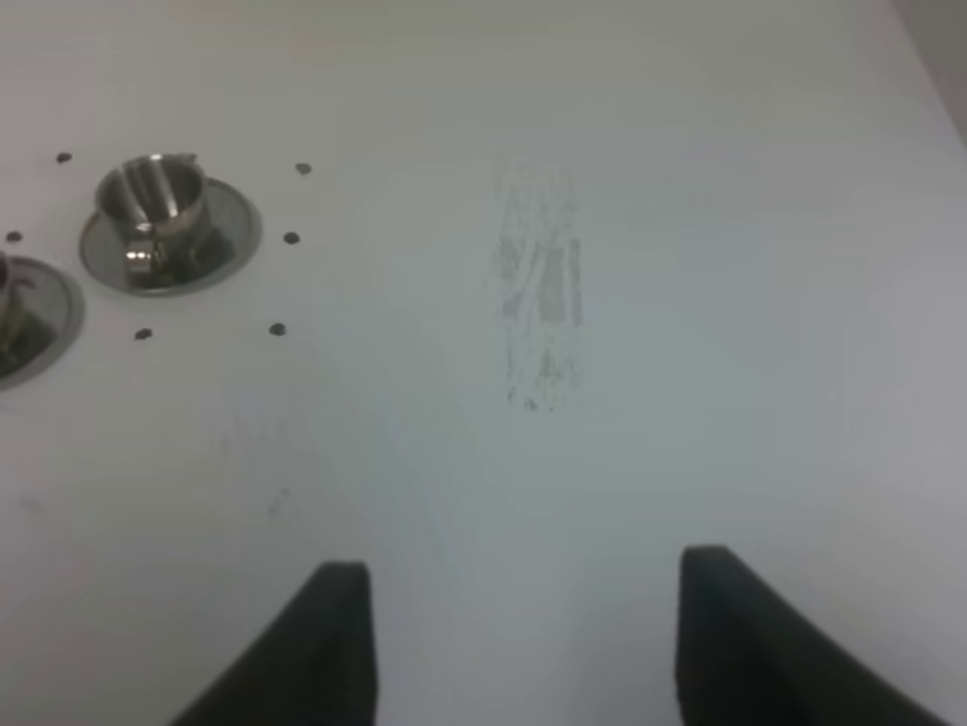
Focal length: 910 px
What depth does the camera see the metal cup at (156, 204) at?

47.9cm

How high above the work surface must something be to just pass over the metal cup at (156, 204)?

3.6cm

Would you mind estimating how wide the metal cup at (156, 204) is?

4.8cm

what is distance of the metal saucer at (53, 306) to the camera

45.8cm

